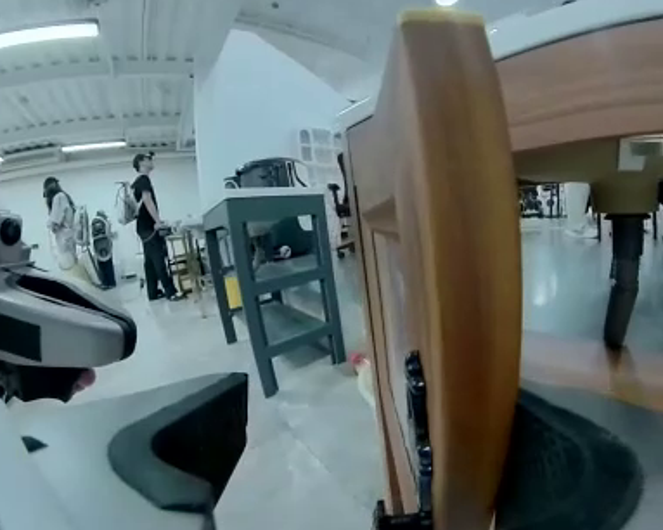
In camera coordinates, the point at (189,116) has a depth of 3.5m.
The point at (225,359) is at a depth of 1.3m.
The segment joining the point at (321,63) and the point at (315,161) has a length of 5.1m.
